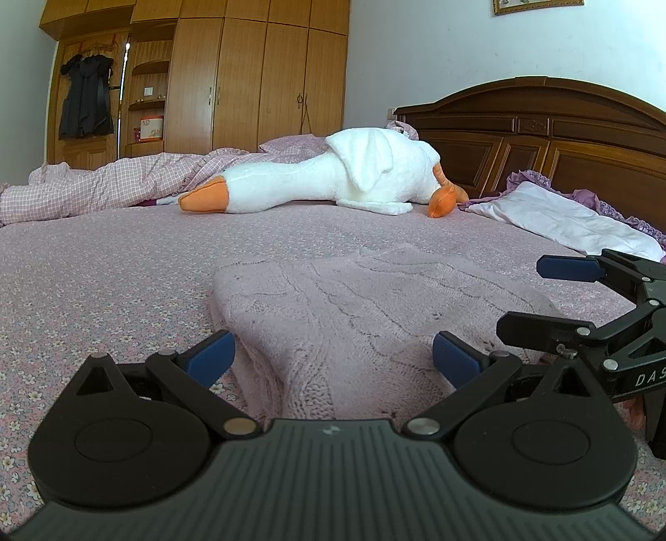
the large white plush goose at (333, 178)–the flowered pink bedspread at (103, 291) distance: 0.692 metres.
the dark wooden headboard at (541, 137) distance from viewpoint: 1.085 metres.
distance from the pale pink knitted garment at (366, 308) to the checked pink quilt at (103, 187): 0.883 metres.
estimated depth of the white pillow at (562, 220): 0.739 metres.
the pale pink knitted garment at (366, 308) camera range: 0.198 metres.
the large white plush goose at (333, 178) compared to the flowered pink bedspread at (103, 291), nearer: The flowered pink bedspread.
